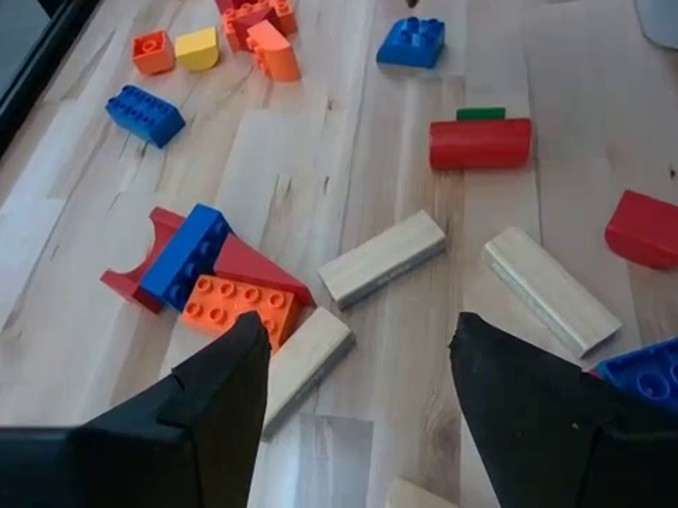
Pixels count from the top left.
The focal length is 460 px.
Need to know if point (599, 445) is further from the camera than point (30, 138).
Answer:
no
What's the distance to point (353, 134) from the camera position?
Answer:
I'd estimate 34.5 centimeters.
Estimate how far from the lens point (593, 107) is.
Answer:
Depth: 32.1 centimeters.
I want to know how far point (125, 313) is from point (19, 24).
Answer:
It comes to 291.4 centimeters.
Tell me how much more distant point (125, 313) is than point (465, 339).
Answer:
20.0 centimeters behind.
